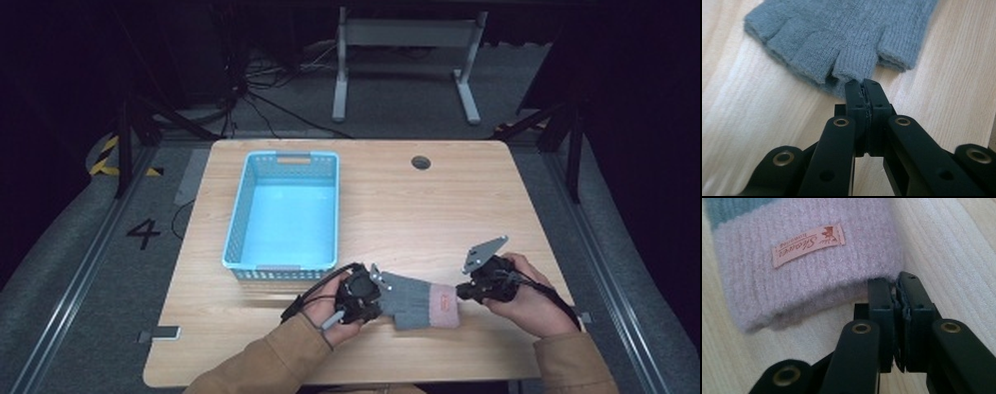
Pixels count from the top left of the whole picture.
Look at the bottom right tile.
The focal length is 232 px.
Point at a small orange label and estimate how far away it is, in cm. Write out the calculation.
Location: (808, 245)
Edges: (773, 256), (841, 232)
Size in the image = √((841 − 773)² + (256 − 232)²) = 72 px
Physical size ≈ 3.0 cm
Depth = focal length × physical size ÷ size in the image = 232 × 3.0 ÷ 72 = 9.7 cm
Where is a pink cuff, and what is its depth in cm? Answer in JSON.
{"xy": [806, 275], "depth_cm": 9.1}
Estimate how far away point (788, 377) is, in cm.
5.3
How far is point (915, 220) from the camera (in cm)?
13.8
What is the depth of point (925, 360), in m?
0.07
